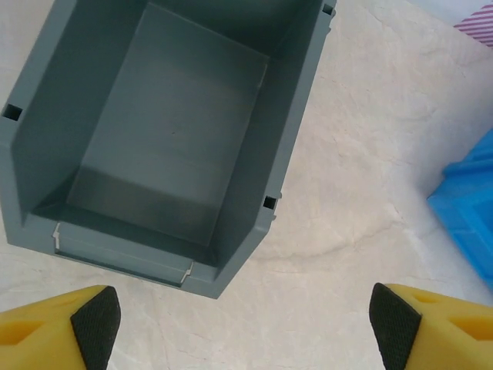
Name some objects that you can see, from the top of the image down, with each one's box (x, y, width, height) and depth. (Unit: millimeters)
1. gray plastic bin: [0, 0, 335, 298], 278 mm
2. blue plastic bin: [428, 130, 65, 159], 291 mm

